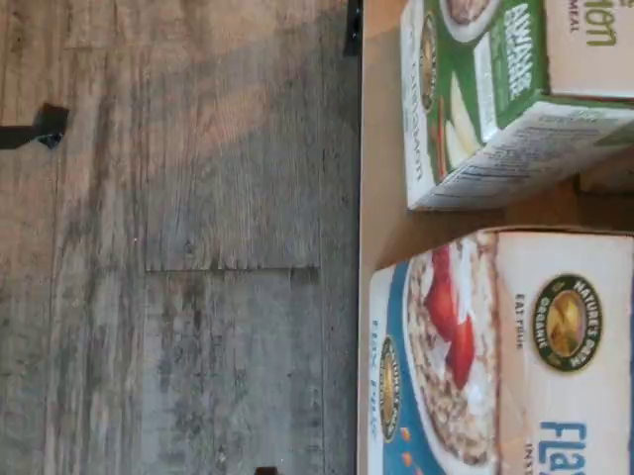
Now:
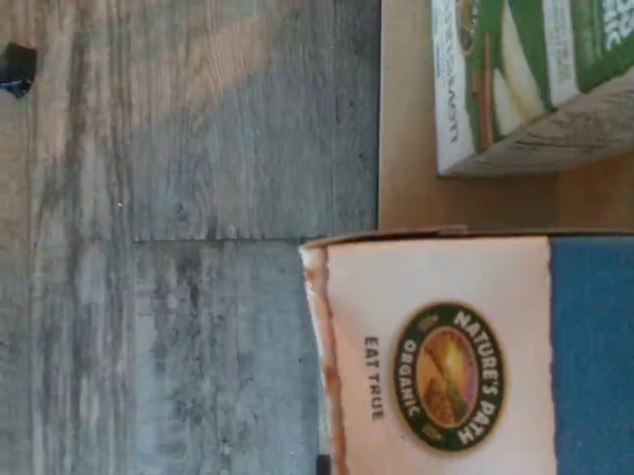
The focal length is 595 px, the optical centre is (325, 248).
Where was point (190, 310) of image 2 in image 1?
[193, 331]
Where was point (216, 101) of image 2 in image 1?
[221, 153]
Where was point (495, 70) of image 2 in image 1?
[447, 121]
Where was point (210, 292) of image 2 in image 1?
[211, 315]
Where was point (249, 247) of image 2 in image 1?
[246, 276]
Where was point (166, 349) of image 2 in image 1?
[171, 366]
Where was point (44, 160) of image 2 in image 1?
[69, 202]
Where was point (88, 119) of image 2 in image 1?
[110, 167]
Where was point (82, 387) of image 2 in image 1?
[93, 401]
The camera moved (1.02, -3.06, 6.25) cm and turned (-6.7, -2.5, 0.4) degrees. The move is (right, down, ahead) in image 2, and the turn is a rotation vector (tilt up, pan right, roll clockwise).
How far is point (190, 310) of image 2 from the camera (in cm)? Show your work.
Same point in image 1: (193, 331)
Lens distortion: small
Corrected for the turn = (193, 331) rotated by (6.7, 2.5, -0.4) degrees = (221, 261)
Parallax in y = 261 - 310 = -49 px
Pixels from centre = 261 - 248 = 13 px
Depth = (focal length * move down - pixels from centre * move ahead) / parallax = (595 * (-3.06) - 13 * 6.25) / (-49) = (-1820.7 - 81.25) / (-49) = -1901.95 / (-49) = 38.8 cm
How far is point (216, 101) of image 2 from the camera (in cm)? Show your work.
Same point in image 1: (221, 153)
Lens distortion: small
Corrected for the turn = (221, 153) rotated by (6.7, 2.5, -0.4) degrees = (244, 82)
Parallax in x = 244 - 216 = 28 px
Pixels from centre = 244 - 325 = -81 px
Depth = (focal length * move right - pixels from centre * move ahead) / parallax = (595 * 1.02 - (-81) * 6.25) / 28 = (606.9 - (-506.25)) / 28 = 1113.15 / 28 = 39.8 cm
